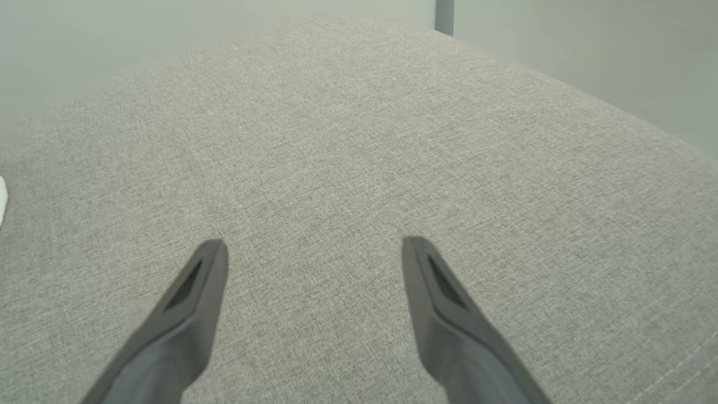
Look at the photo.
How far does the surface at (302, 169) lie from the point of view of this shot? Answer: ~264 mm.
Does the surface at (117, 259) sit beyond the 400 mm mark from the camera? Answer: Nope.
Can you tell how far the surface at (694, 343) is from the camera? Answer: ~198 mm.
Tell me the distance between the camera and the surface at (593, 21). Answer: ~1754 mm.
